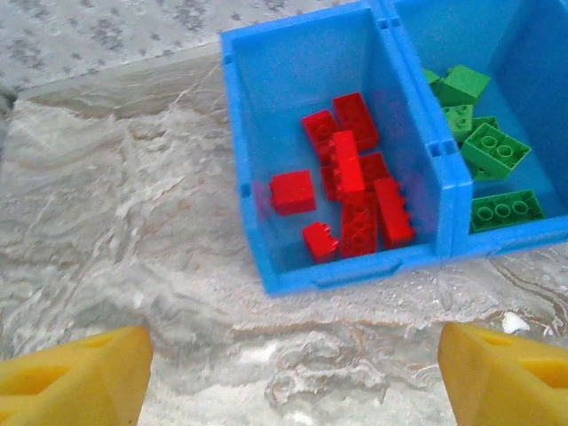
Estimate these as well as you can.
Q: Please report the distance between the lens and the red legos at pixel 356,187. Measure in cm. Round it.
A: 31 cm
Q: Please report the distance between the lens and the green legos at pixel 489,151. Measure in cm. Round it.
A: 32 cm
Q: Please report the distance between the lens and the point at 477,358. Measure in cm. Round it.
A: 7 cm
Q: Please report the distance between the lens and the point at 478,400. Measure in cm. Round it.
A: 7 cm
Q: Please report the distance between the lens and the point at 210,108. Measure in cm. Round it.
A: 44 cm
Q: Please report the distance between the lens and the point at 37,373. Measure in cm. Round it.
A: 7 cm
